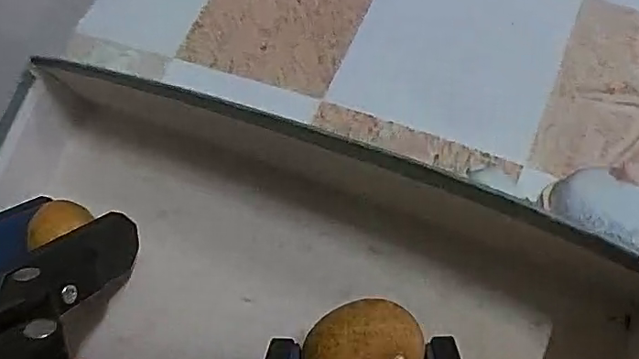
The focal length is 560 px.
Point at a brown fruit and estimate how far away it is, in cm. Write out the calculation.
Location: (364, 352)
Edges: (302, 358), (422, 358)
Span in the image = 422 − 302 = 120 px
True span ≈ 2.4 cm
Distance from the camera = focal length × true span / span in the image = 560 × 2.4 / 120 = 11.2 cm
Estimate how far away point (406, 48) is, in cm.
17.2
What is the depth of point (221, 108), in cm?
14.2
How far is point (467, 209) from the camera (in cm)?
12.5
